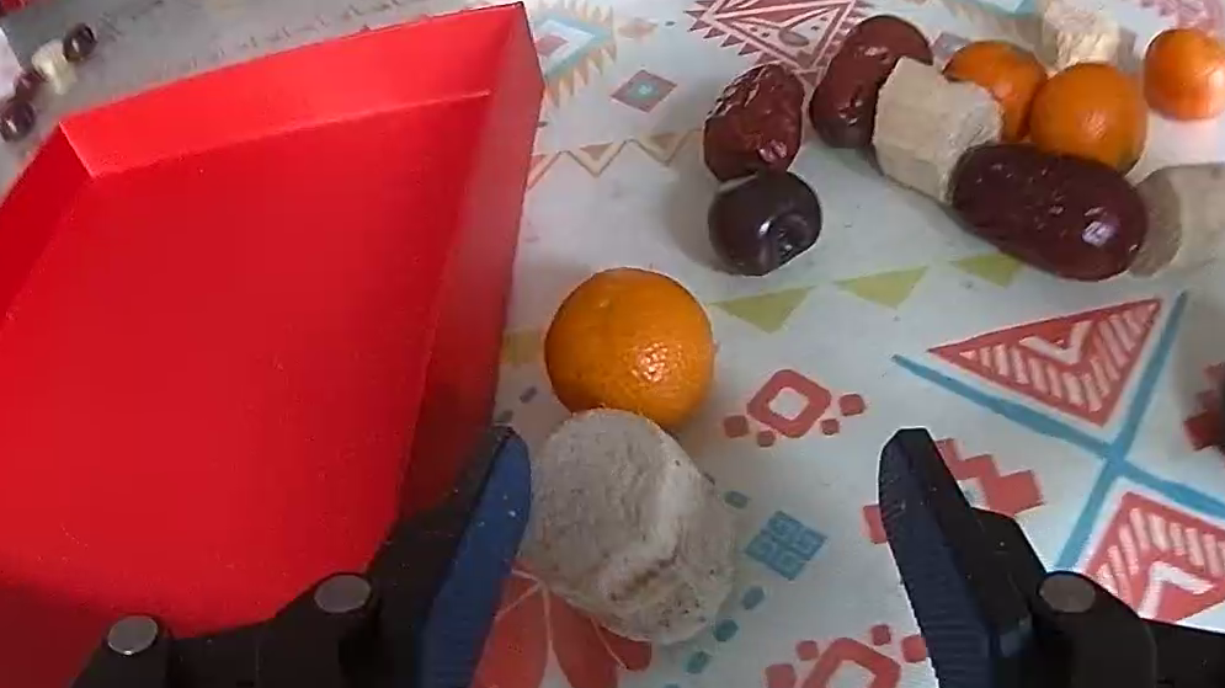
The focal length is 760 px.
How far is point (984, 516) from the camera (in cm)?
9.0
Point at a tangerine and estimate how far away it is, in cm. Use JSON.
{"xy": [630, 341], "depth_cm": 14.8}
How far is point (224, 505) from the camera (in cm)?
15.3
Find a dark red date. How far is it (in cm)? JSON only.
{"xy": [754, 131], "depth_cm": 19.8}
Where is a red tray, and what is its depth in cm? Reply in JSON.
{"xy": [219, 330], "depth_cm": 19.4}
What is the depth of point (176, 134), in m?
0.26
